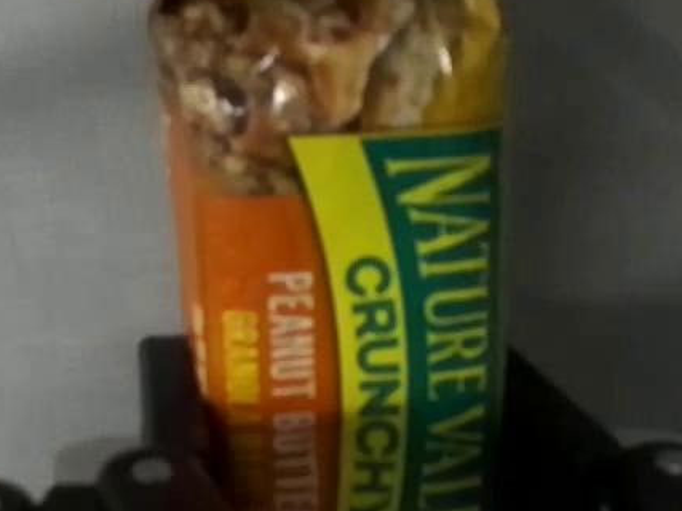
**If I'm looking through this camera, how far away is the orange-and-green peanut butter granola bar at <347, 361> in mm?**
140 mm

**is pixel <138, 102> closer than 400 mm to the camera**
yes

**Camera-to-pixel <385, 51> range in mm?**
129 mm

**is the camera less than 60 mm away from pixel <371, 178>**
no

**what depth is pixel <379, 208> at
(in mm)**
134 mm

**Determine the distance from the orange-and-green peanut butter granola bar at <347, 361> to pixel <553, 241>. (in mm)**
73 mm

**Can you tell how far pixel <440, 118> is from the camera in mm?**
132 mm

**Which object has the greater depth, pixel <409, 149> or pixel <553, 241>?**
pixel <553, 241>

